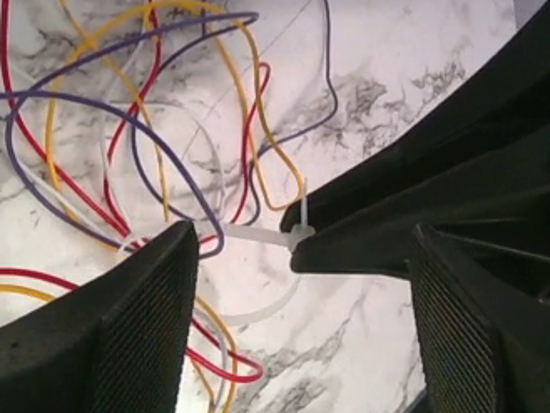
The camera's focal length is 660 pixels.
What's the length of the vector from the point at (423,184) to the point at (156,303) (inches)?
3.4

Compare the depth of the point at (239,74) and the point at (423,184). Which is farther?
point at (239,74)

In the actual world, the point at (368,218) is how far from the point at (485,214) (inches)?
1.3

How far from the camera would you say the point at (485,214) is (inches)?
6.9

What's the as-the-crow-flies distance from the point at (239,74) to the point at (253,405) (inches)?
6.2

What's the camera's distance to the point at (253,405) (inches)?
12.6

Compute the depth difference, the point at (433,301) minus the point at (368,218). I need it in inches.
-2.3

